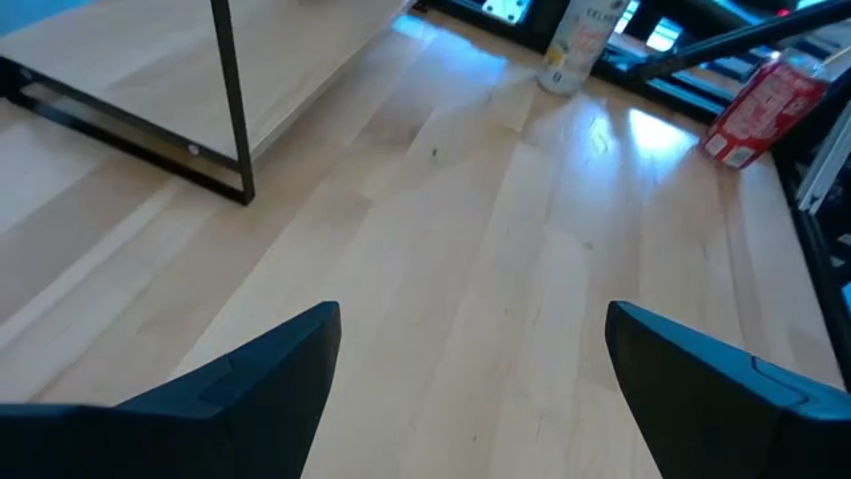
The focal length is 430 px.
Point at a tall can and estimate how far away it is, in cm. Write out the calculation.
Location: (572, 72)
Endpoints: (557, 30), (601, 52)
Span in pixels = sqrt((601 - 557)^2 + (52 - 30)^2) = 49 px
Real span ≈ 5.5 cm
Depth = focal length * real span / span in pixels = 430 * 5.5 / 49 = 48.3 cm
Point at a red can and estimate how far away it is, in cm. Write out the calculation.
Location: (781, 93)
Endpoints: (743, 88), (785, 131)
Span in pixels = sqrt((785 - 743)^2 + (131 - 88)^2) = 60 px
Real span ≈ 6.3 cm
Depth = focal length * real span / span in pixels = 430 * 6.3 / 60 = 45.1 cm
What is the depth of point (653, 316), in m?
0.095
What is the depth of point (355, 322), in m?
0.286
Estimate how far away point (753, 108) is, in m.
0.459
